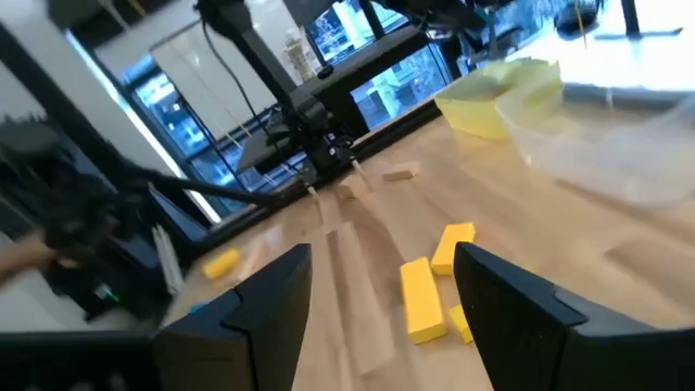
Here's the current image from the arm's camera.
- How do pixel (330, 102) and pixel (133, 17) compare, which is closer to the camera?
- pixel (330, 102)
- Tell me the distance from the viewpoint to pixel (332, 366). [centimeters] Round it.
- 32 cm
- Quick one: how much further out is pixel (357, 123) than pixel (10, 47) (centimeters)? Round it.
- 57 cm
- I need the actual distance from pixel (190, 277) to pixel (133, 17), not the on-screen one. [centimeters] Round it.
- 312 cm
